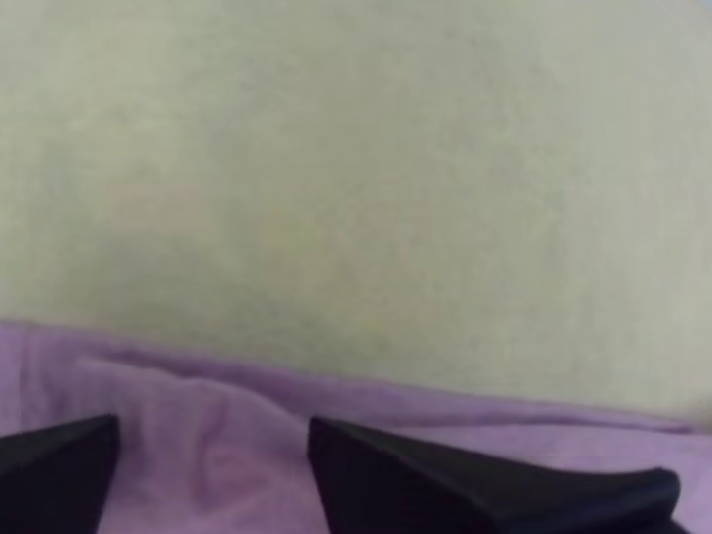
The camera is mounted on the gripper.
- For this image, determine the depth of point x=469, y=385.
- ~6.6 in.
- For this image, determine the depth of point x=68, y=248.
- ~5.2 in.
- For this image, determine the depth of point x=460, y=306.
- ~6.7 in.
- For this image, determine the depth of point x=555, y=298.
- ~7.3 in.
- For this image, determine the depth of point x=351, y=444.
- ~3.2 in.
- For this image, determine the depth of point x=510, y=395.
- ~6.8 in.
